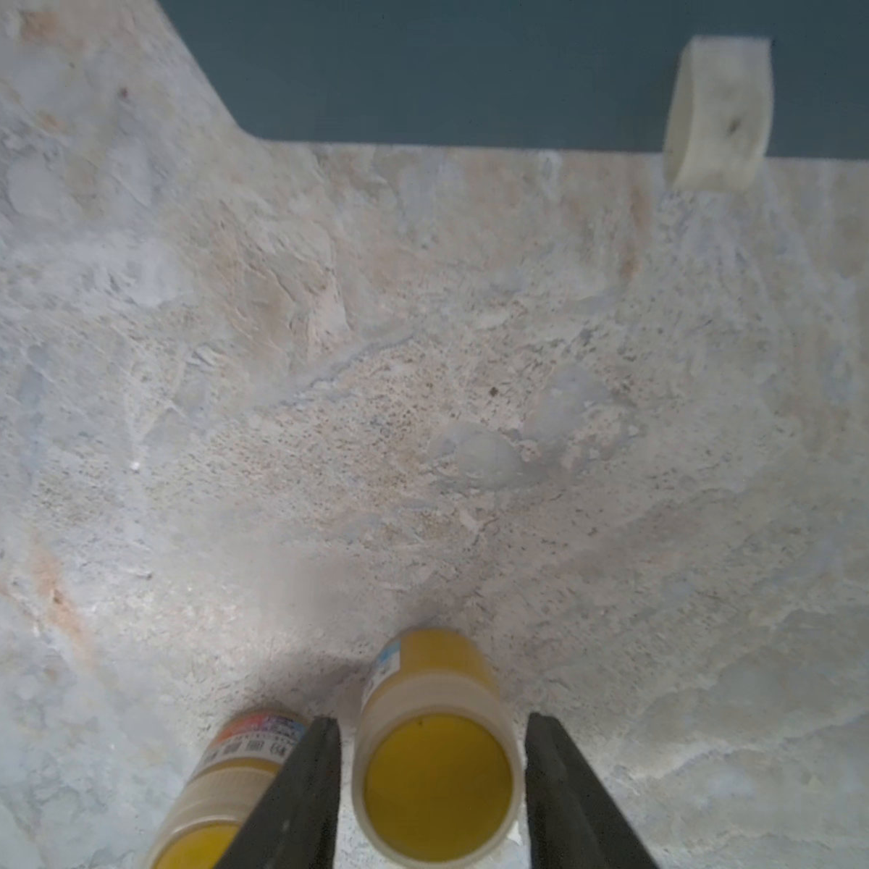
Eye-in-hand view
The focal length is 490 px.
Need to align with the yellow-lidded paint jar near (446, 716): what's my horizontal and vertical correction? Use a full sentence. To face the yellow-lidded paint jar near (446, 716) head-on, the hand should translate 0.2 centimeters right and 0.7 centimeters up.
